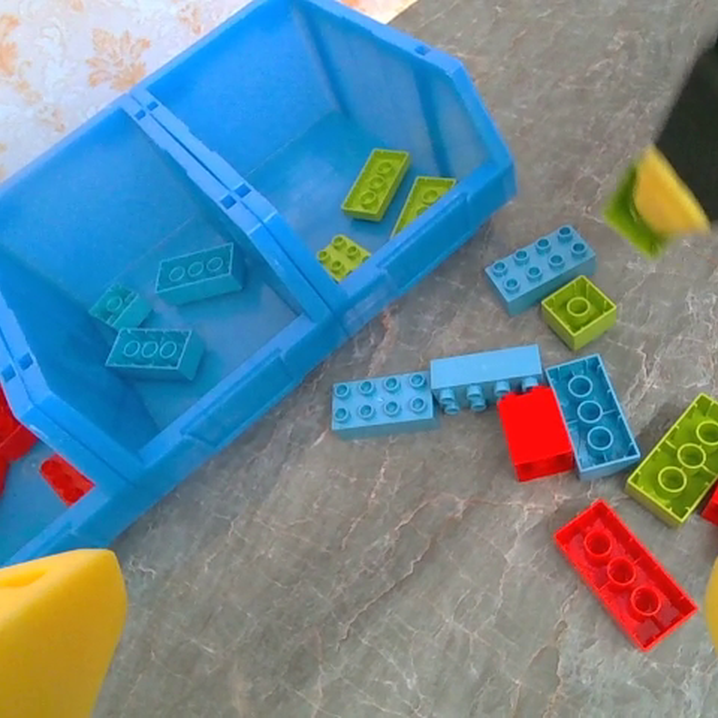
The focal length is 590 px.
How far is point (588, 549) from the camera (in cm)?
28.6
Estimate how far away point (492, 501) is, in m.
0.33
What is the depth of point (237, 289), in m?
0.45
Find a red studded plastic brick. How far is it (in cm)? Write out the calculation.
Pixel: (627, 579)
Opposite edges: (598, 596), (648, 552)
Size in pixels = √((648 - 598)² + (596 - 552)²) = 67 px
Real size ≈ 3.1 cm
Distance from the camera = focal length · real size / size in pixels = 590 · 3.1 / 67 = 27.3 cm
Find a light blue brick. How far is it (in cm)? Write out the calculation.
Pixel: (470, 380)
Opposite edges: (432, 389), (542, 372)
Size in pixels = √((542 - 432)² + (389 - 372)²) = 111 px
Real size ≈ 6.2 cm
Distance from the camera = focal length · real size / size in pixels = 590 · 6.2 / 111 = 33.0 cm
